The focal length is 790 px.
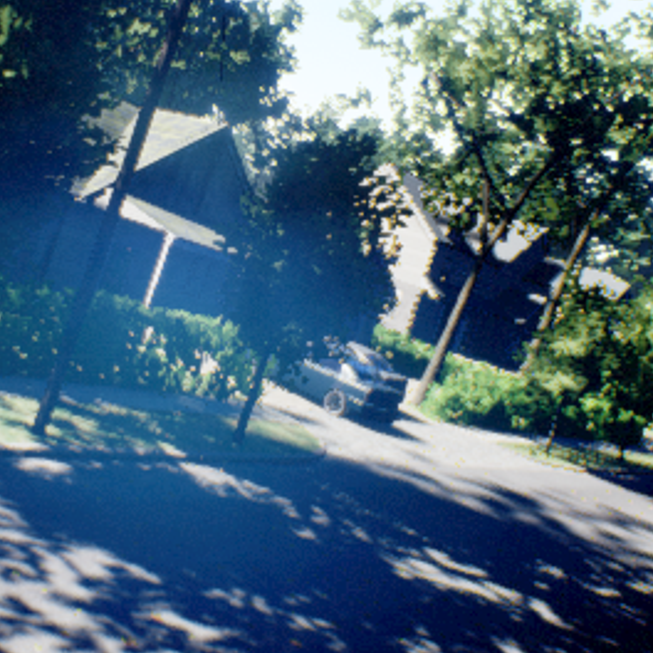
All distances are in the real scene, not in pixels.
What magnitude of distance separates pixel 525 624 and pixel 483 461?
12.0 meters

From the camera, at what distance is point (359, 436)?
21123 mm

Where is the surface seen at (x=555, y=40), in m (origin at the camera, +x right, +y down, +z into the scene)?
(6.90, -8.86, 24.44)

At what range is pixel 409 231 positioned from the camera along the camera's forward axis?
55918 mm

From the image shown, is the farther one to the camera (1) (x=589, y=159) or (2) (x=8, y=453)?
(1) (x=589, y=159)

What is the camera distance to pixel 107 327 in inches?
618

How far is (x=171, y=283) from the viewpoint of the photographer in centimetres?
3060

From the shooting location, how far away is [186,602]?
8953mm

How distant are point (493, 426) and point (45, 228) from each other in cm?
1810

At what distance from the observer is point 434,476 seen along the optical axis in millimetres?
19979

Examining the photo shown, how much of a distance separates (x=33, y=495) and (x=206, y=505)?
2.86m

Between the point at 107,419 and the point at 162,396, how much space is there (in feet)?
10.4

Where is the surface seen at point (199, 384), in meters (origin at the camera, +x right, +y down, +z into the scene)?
(-3.02, 1.25, 18.44)

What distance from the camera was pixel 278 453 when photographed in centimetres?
1615

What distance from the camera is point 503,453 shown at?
27034mm

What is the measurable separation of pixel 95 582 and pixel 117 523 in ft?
5.57

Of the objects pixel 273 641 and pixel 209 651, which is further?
pixel 273 641

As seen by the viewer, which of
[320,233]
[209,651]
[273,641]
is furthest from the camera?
[320,233]

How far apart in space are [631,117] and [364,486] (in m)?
17.4

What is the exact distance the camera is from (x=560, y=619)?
13.4 meters

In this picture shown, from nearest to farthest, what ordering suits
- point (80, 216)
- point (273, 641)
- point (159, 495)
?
point (273, 641) < point (159, 495) < point (80, 216)

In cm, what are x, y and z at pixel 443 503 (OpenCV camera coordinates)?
(224, 346, 1770)
